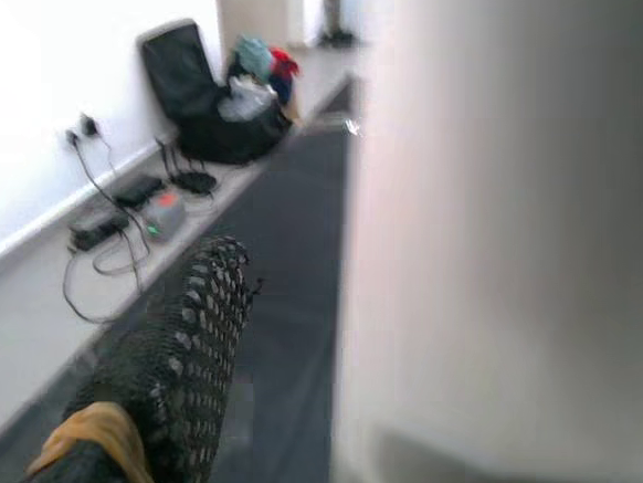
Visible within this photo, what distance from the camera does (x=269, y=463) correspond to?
215mm

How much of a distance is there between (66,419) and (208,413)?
0.020 meters

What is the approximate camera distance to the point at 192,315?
0.072m

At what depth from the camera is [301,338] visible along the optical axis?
27.6cm

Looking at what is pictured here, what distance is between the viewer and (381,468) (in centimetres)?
6.3

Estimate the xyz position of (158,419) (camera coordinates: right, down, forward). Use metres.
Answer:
(-0.025, 0.027, 0.068)

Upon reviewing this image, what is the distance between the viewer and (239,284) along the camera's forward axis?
0.091 meters

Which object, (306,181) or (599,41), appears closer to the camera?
(599,41)

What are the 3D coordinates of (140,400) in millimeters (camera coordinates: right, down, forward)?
(-27, 24, 68)

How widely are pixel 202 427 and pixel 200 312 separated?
0.061ft

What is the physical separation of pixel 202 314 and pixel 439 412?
4.0cm

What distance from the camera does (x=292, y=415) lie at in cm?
23.5

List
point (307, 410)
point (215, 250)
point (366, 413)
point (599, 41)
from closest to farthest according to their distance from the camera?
1. point (599, 41)
2. point (366, 413)
3. point (215, 250)
4. point (307, 410)

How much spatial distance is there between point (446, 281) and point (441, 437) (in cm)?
2.2

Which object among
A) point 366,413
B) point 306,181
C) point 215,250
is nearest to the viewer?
point 366,413

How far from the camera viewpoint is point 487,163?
4.3cm

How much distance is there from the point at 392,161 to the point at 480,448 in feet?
0.115

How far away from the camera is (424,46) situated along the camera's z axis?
0.172ft

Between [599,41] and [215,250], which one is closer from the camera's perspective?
[599,41]

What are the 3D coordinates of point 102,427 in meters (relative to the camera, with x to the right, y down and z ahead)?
(-0.031, 0.026, 0.063)

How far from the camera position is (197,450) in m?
0.072

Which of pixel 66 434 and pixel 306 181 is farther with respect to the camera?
pixel 306 181

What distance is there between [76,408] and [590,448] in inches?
2.69
